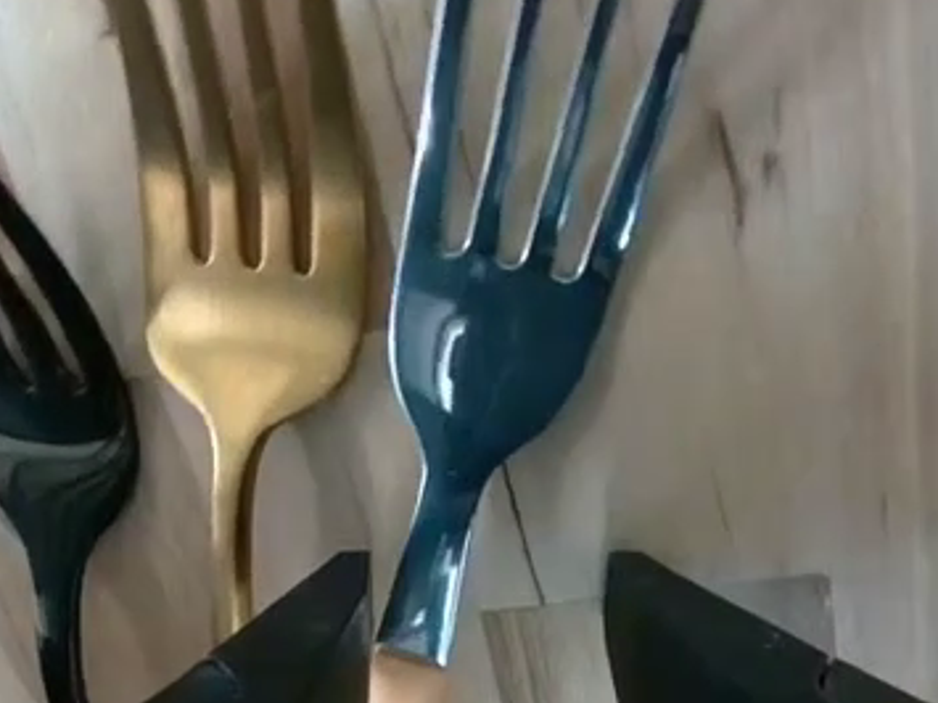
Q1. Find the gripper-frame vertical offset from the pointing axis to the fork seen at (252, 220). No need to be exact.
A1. up 5 cm

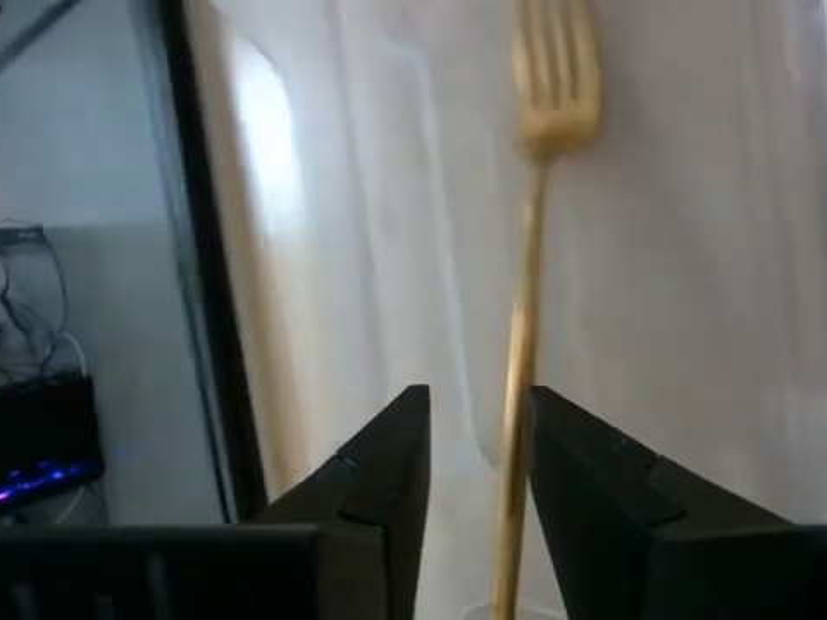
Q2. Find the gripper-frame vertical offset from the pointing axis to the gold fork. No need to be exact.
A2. up 7 cm

